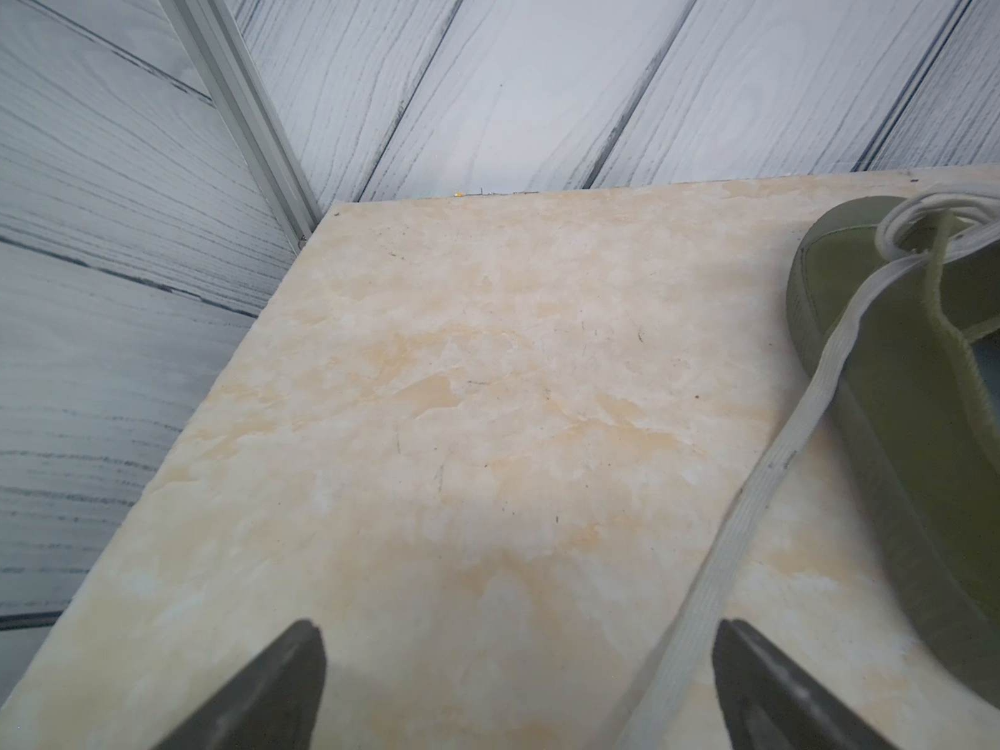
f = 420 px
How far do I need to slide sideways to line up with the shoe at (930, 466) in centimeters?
15.6 centimetres to the right
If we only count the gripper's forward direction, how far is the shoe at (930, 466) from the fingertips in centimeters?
6.3 centimetres
